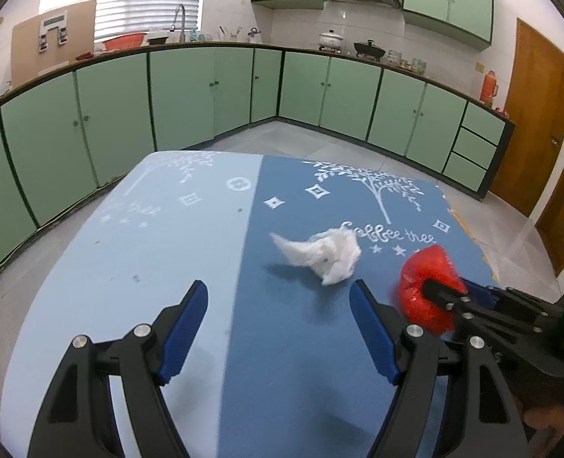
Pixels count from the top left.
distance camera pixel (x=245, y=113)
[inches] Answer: Estimated at 70.2 inches.
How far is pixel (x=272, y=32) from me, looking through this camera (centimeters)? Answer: It's roughly 211.1 centimeters from the lens.
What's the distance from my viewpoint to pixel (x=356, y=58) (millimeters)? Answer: 1494 millimeters or so.
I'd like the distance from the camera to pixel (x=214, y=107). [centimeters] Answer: It's 147.1 centimeters away.
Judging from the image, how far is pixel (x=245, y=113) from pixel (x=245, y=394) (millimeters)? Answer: Best guess: 1992 millimeters.
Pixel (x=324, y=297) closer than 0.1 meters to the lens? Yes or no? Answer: no
